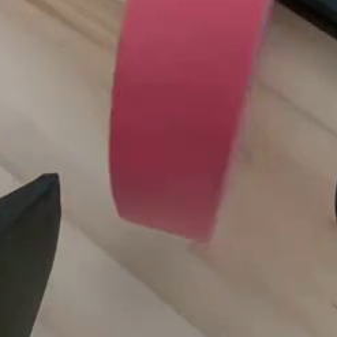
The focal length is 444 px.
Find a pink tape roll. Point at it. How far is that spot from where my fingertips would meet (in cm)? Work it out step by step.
Where the fingertips would meet: pixel (202, 192), depth: about 10.9 cm
Pink tape roll: pixel (197, 45), depth: about 7.9 cm
Ahead = object depth - fingertip depth = 7.9 - 10.9 = -3.0 cm
Right of the fingertips: about -0.4 cm
Down from the fingertips: about -3.1 cm
Distance = sqrt(ahead^2 + right^2 + down^2) = sqrt((-3.0)^2 + (-0.4)^2 + (-3.1)^2) = 4.3 cm
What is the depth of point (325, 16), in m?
0.189
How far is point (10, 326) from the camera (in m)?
0.078
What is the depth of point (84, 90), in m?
0.199
